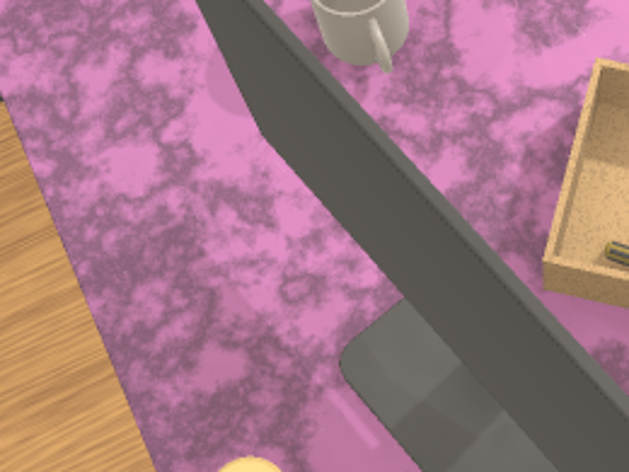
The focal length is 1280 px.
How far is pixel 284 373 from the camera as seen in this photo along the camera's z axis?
3.817ft

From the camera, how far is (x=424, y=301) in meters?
1.003

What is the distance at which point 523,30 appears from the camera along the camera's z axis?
124.9 cm

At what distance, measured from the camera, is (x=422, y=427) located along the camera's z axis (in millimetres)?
1112

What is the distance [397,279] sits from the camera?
3.436 feet
